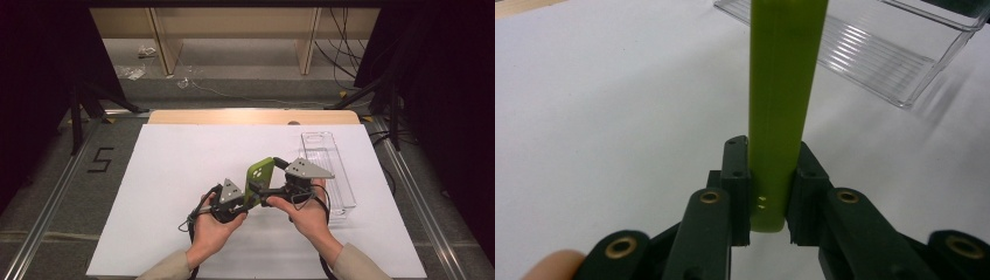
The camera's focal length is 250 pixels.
farther of pixel column 551, row 125 and the case near column 784, row 88: Pixel column 551, row 125.
pixel column 905, row 23 distance from viewpoint: 32.9 cm.
viewer distance to pixel column 632, row 183: 16.3 cm.
pixel column 779, row 208 z-depth: 9.0 cm.
farther from lens, pixel column 929, row 111 or pixel column 725, row 16: Pixel column 725, row 16.
pixel column 946, row 43 z distance from camera: 30.5 cm.
